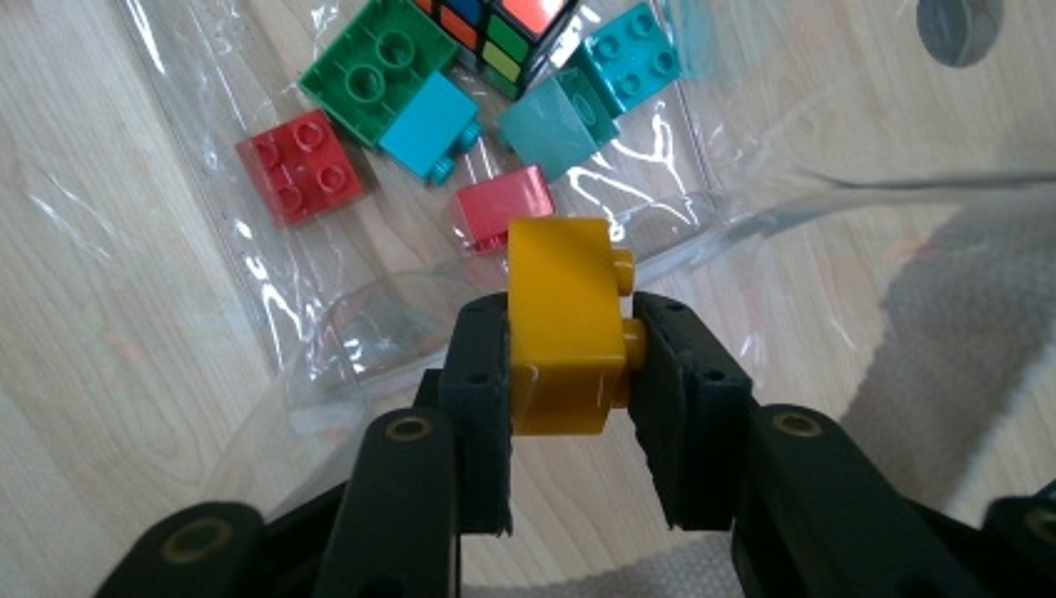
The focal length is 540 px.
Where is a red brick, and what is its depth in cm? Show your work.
Location: (302, 165)
Endpoints: (279, 126), (322, 211)
Size in pixels = sqrt((322 - 279)^2 + (211 - 126)^2) = 95 px
Real size: about 3.1 cm
Depth = focal length * real size / size in pixels = 540 * 3.1 / 95 = 17.6 cm
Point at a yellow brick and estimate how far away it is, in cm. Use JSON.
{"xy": [566, 327], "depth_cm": 9.6}
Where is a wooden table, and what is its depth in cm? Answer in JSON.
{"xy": [75, 374], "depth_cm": 19.6}
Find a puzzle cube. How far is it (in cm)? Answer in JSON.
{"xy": [499, 31], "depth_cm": 16.8}
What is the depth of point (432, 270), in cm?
21.9
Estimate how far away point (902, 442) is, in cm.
27.6
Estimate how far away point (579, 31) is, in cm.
22.0
